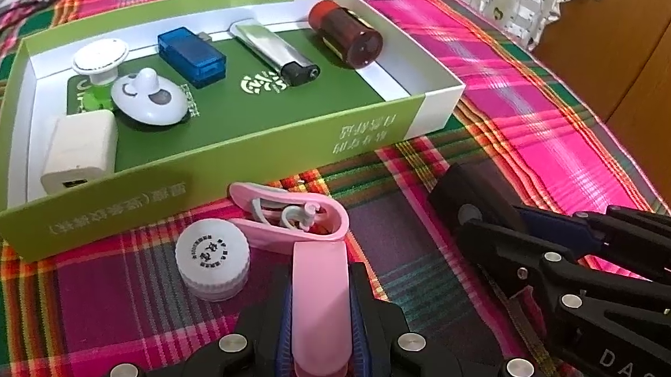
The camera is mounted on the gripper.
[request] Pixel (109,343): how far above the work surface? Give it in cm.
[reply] 0.0
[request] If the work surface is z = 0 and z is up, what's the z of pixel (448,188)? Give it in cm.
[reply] 1.6
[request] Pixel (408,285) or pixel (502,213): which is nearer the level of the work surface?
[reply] pixel (408,285)
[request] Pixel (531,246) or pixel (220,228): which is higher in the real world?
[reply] pixel (531,246)
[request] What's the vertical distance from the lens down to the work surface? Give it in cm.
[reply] 13.0
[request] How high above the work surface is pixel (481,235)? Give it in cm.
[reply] 2.2
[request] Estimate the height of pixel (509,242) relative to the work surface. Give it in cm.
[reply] 3.2
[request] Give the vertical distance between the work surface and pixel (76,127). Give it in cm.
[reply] 2.2
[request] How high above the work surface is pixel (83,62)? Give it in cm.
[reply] 3.4
